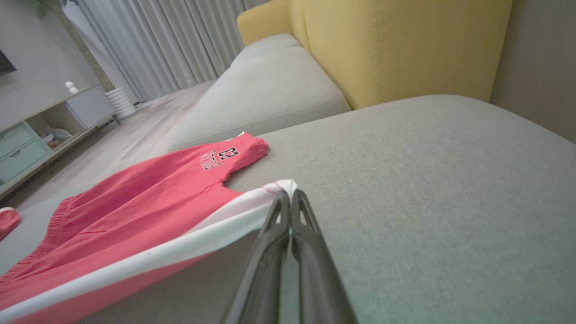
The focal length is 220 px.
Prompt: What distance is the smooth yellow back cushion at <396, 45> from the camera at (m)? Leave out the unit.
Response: 0.450

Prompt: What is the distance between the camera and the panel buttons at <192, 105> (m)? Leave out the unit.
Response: no panel buttons in view

